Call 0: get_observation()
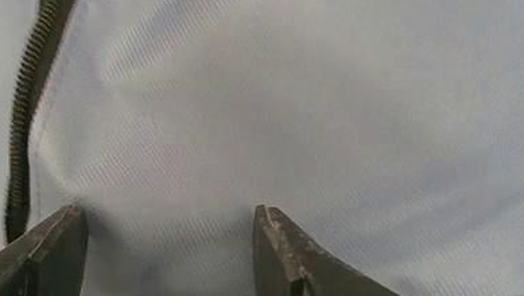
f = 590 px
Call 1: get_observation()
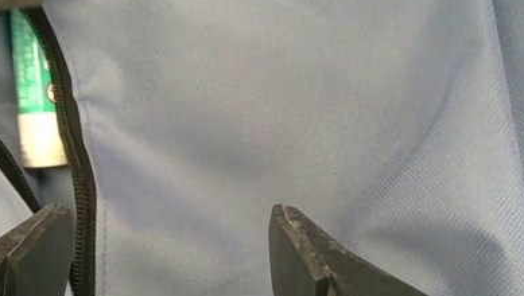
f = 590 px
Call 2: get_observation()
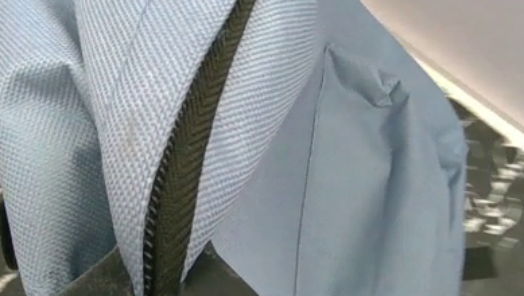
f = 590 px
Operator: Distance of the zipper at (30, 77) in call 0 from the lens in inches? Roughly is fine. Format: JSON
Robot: {"estimate_in": 6}
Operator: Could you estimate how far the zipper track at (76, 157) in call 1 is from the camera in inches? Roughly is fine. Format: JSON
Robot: {"estimate_in": 8}
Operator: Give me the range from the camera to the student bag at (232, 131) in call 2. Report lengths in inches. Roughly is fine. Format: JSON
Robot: {"estimate_in": 4}
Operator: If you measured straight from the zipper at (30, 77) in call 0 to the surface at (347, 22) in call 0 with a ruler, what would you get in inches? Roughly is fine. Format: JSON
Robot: {"estimate_in": 3}
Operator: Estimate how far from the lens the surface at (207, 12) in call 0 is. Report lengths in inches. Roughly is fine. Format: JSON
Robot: {"estimate_in": 6}
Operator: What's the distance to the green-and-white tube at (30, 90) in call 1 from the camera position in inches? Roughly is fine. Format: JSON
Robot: {"estimate_in": 8}
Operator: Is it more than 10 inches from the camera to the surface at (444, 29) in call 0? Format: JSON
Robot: {"estimate": false}
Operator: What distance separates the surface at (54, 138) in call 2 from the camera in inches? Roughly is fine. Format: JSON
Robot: {"estimate_in": 5}
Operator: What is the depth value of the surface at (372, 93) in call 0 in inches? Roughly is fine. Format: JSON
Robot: {"estimate_in": 6}
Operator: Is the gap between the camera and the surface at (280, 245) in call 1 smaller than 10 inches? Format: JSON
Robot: {"estimate": true}
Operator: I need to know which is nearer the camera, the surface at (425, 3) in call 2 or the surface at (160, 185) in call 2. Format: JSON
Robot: {"estimate": "surface at (160, 185) in call 2"}
